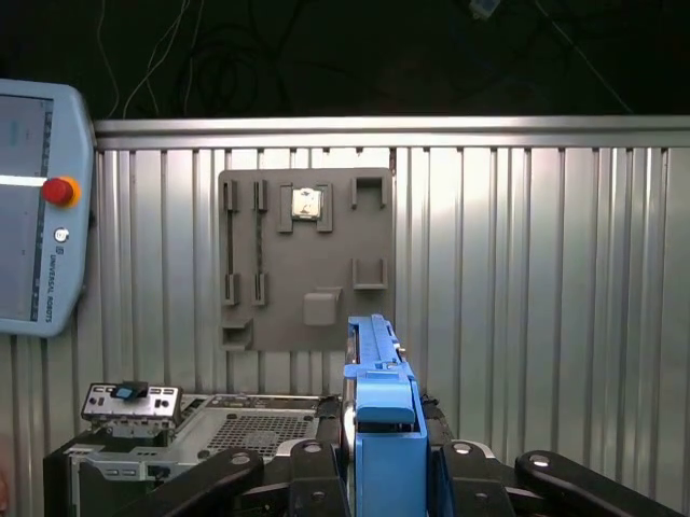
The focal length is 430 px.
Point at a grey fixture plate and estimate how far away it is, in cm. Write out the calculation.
Position in the image: (307, 260)
Edge pixels: (304, 168), (307, 350)
Span in pixels = √((307 − 304)² + (350 − 168)²) = 182 px
True span ≈ 21.8 cm
Depth = focal length × true span ÷ span in pixels = 430 × 21.8 ÷ 182 = 51.5 cm
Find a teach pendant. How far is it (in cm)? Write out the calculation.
Position in the image: (32, 215)
Edge pixels: (46, 83), (46, 336)
Span in pixels = 336 − 83 = 253 px
True span ≈ 29.4 cm
Depth = focal length × true span ÷ span in pixels = 430 × 29.4 ÷ 253 = 50.0 cm
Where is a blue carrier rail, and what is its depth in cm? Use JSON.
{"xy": [380, 404], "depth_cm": 12.4}
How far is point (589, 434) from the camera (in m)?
0.513
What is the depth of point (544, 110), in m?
1.318
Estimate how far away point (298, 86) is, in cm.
133.9
